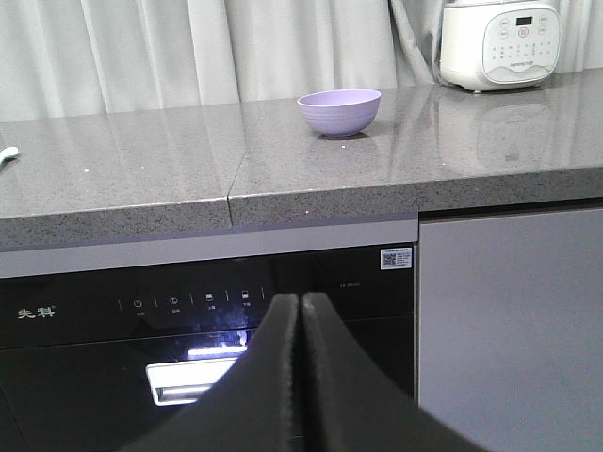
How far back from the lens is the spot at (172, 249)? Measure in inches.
About 23.0 in.
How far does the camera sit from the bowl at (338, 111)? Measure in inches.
The depth is 27.3 in.
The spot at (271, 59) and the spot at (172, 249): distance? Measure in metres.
Approximately 0.670 m.
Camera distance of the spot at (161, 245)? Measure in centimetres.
Looks like 58.2 cm.
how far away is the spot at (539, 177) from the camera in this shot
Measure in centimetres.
Close to 53.6 cm.
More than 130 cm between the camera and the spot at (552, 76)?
no
